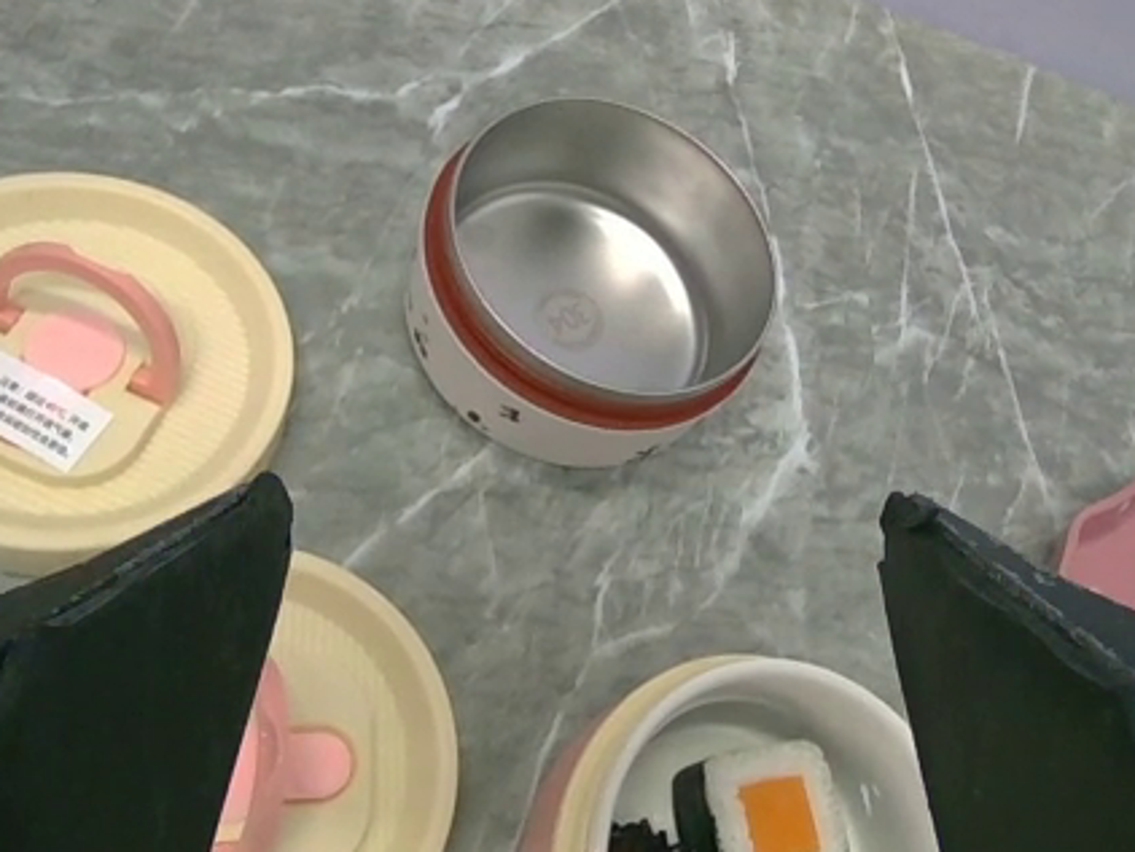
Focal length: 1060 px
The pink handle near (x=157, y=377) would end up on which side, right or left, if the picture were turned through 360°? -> left
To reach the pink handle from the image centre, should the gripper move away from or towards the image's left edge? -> towards
